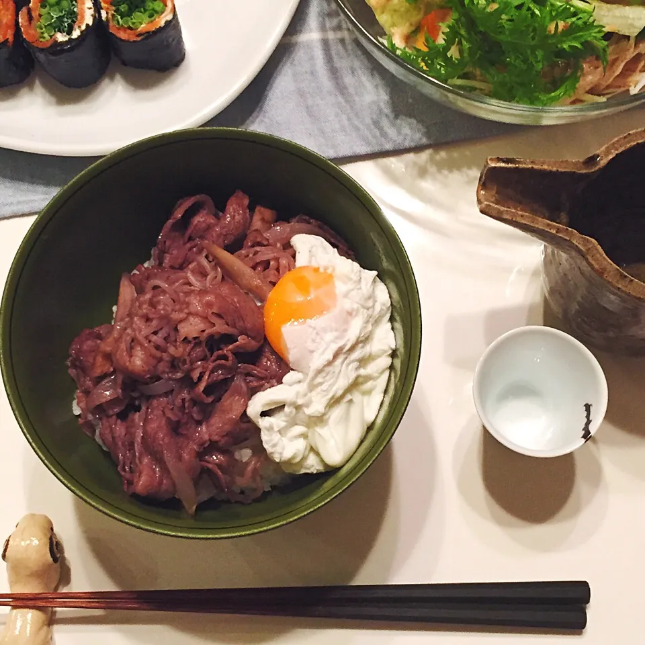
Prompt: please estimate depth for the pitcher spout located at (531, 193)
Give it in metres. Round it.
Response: Around 0.39 m.

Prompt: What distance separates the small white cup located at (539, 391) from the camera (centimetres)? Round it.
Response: The small white cup located at (539, 391) sits about 43 cm away.

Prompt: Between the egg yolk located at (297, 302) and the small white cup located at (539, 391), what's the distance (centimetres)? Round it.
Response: That's roughly 11 cm.

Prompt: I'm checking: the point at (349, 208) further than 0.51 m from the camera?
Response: no

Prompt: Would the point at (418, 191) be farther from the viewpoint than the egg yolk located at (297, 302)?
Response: yes

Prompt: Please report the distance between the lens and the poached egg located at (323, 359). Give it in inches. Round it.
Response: Depth: 15 in.

